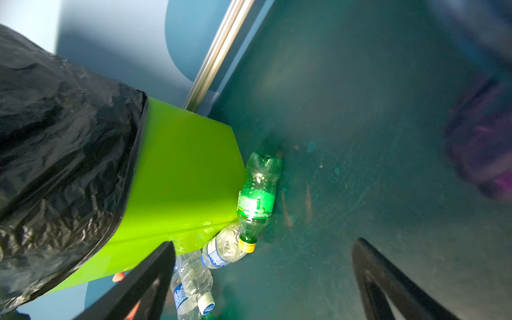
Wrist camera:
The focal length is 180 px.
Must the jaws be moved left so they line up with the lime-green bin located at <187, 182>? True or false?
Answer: True.
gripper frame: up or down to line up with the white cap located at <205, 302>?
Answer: Down.
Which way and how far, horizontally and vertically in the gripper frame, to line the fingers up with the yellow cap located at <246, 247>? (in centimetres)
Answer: Left by 1.6 cm, down by 18.9 cm.
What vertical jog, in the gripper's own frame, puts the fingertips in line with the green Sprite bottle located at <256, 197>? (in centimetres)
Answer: Down by 10.8 cm.
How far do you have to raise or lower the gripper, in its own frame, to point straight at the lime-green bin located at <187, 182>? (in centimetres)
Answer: Down by 8.6 cm.
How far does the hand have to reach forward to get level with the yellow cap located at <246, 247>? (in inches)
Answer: 5.4 in.
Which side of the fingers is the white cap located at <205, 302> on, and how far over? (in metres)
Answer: Left by 0.105 m.
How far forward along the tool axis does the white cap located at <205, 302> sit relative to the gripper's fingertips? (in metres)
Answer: 0.137 m.
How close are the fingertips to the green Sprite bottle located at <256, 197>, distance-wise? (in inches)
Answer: 7.7 in.
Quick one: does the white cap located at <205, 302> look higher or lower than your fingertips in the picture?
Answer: Lower.
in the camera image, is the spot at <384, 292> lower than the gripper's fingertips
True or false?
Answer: True.
